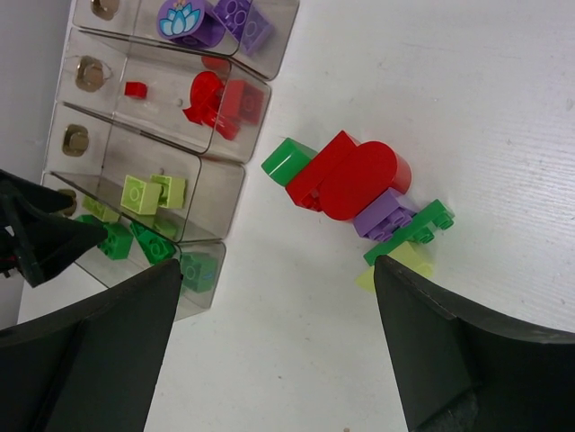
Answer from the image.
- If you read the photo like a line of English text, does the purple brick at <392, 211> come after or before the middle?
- After.
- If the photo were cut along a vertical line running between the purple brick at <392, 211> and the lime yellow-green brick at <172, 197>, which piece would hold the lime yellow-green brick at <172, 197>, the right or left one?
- Left.
